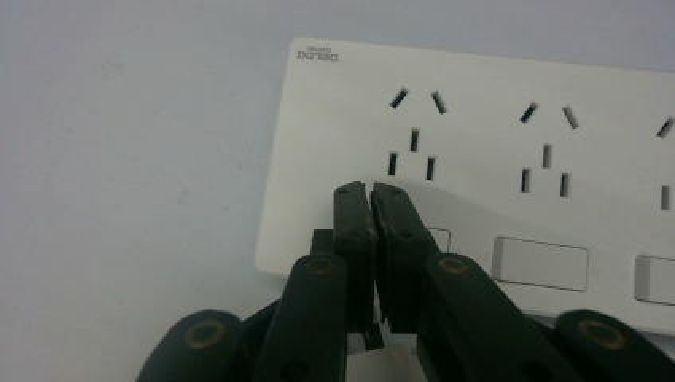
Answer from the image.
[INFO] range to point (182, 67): 15 centimeters
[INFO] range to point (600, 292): 11 centimeters
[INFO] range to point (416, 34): 15 centimeters
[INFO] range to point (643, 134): 11 centimeters
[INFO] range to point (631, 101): 11 centimeters
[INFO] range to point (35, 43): 16 centimeters
